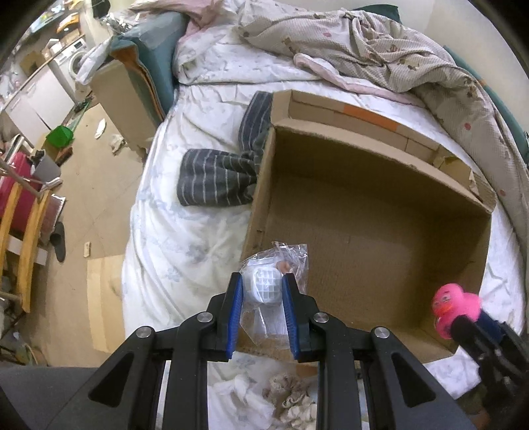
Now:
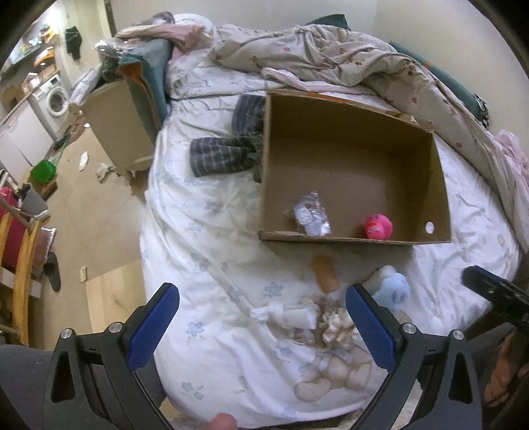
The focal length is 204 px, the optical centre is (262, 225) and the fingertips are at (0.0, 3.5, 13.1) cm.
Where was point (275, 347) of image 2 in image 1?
[234, 414]
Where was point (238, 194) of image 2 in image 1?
[228, 241]
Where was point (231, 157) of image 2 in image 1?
[227, 187]
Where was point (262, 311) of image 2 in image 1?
[226, 387]
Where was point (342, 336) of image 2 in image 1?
[298, 423]
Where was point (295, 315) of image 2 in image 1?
[254, 404]
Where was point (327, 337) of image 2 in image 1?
[283, 419]
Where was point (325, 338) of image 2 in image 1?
[282, 419]
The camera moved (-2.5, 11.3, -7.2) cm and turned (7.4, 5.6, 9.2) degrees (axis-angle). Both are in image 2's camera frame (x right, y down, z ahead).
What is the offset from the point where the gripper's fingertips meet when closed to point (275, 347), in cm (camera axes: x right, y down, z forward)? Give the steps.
Same point in image 1: (234, 414)
Lens distortion: too large to triangulate
Depth ≈ 21.2 cm
Right of the camera ≈ 1.6 cm
Down from the camera ≈ 14.6 cm
From the fingertips = (right, down, depth) - fingertips = (1.6, 14.6, 21.2) - (0.0, 3.5, 13.1) = (1.6, 11.1, 8.1) cm
Between the fingers? no
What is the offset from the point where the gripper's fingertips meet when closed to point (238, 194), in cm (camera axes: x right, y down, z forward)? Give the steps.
Same point in image 1: (228, 241)
Lens distortion: small
Without the rotation = (228, 241) rotated by (-7.4, -5.6, -9.2) degrees = (212, 276)
Shift in y = 276 - 194 = 82 px
Pixels from centre = 276 - 225 = 51 px
Depth = (focal length · move down - pixels from centre · move ahead) / shift = (204 · 11.3 - 51 · (-7.2)) / 82 = (2305.2 - (-367.2)) / 82 = 2672.4 / 82 = 32.6 cm
Right of the camera = (x - centre x) · depth / focal length = (238 - 262) · 32.6 / 204 = -3.8 cm
Down from the camera = (y - centre y) · depth / focal length = (194 - 225) · 32.6 / 204 = -5.0 cm
From the fingertips = (right, down, depth) - fingertips = (-3.8, -5.0, 32.6) - (0.0, 3.5, 13.1) = (-3.8, -8.5, 19.5) cm
Between the fingers? no
